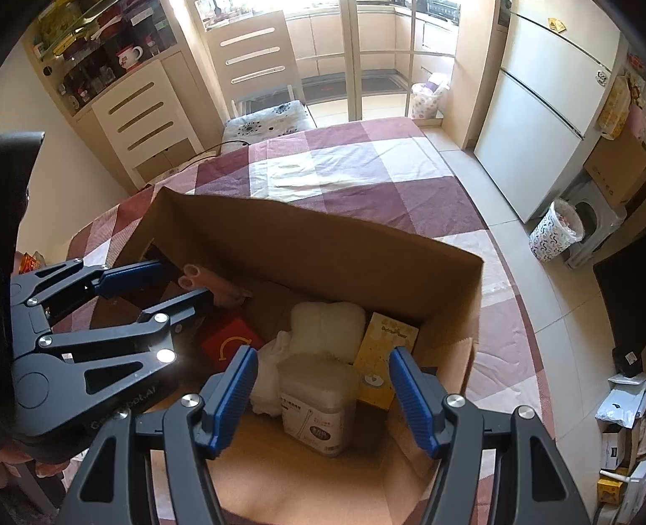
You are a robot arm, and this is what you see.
I need to know if the white chair at (260, 67) is closer than 70 inches to the camera. Reply YES or NO.
Answer: YES.
How far away does the spot at (400, 235) sit from the point where this was shot?
Answer: The spot at (400, 235) has a depth from the camera of 5.0 inches.
Does the camera see the spot at (377, 433) from a shorter distance than the spot at (454, 461)? Reply YES or NO.
Answer: NO.
Compute the depth of the spot at (242, 439) in camera coordinates.
Answer: The spot at (242, 439) is at a depth of 6.0 inches.
What's the distance to the spot at (533, 202) from the camera position?
Answer: Relative to the camera, the spot at (533, 202) sits at a depth of 38.1 inches.
between the spot at (427, 364) and the spot at (371, 176) which is further from camera
Answer: In this photo, of the spot at (427, 364) and the spot at (371, 176), the more distant one is the spot at (371, 176).
